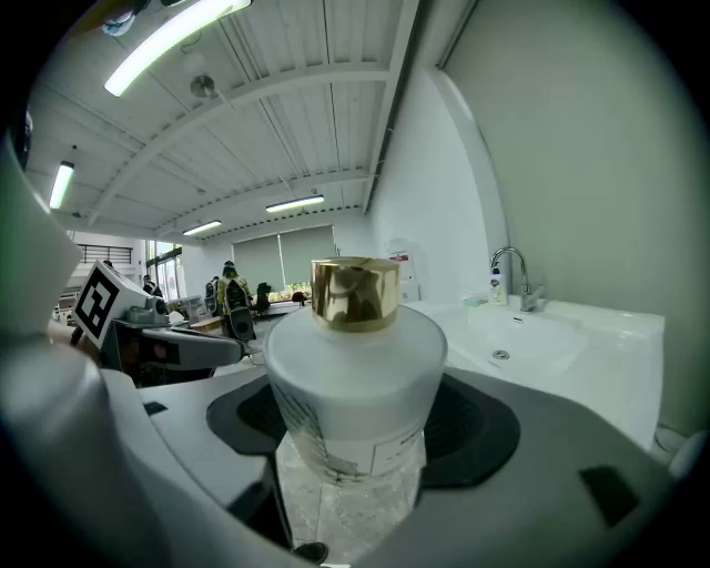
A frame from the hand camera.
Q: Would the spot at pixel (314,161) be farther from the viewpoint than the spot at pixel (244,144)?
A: yes
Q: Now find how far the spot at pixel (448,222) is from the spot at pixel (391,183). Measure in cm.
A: Just about 155 centimeters.
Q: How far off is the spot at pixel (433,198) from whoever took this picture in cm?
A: I'd say 120 centimeters.
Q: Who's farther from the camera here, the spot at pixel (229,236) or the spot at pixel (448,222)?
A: The spot at pixel (229,236) is farther.
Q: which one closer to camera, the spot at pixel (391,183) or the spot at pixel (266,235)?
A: The spot at pixel (391,183).
